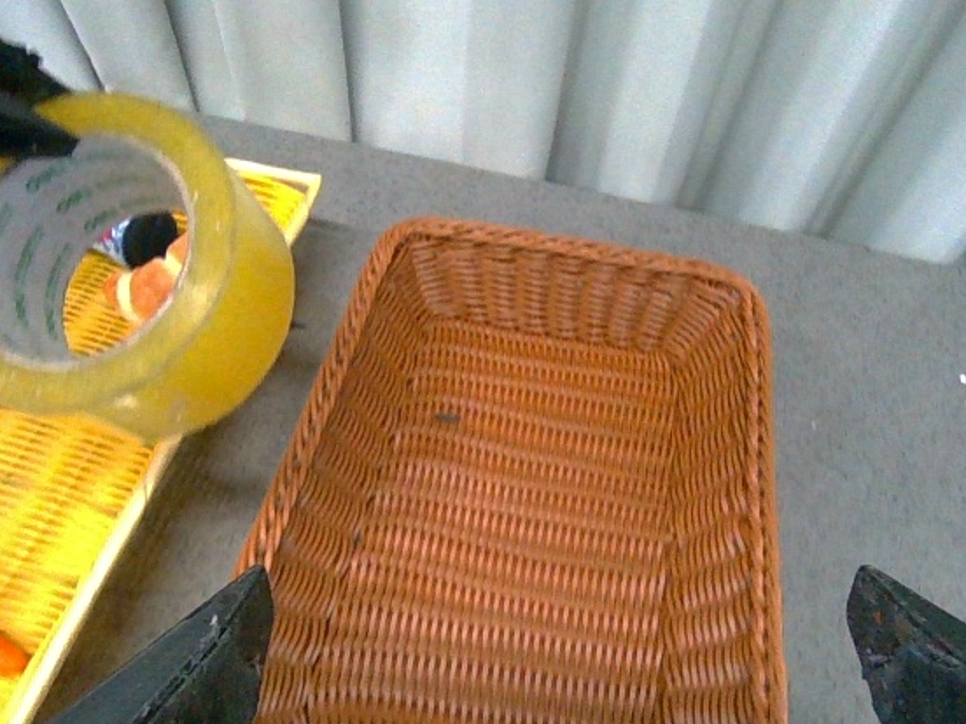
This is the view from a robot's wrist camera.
If the tape were shoved to the right across the picture, would it head toward the edge or the middle?
the middle

A person stands in front of the camera, facing it. Which of their hands, left or right, is nearer to the tape?
right

